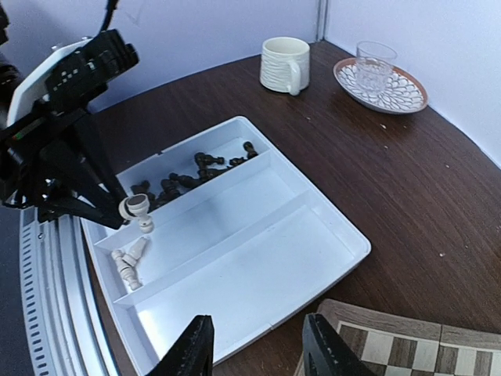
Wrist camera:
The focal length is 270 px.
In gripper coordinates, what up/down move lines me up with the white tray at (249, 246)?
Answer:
down 10.1 cm
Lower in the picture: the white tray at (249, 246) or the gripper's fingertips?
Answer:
the gripper's fingertips
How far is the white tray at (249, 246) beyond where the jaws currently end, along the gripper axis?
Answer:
19.0 cm
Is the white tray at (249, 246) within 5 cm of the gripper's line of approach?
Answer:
nope
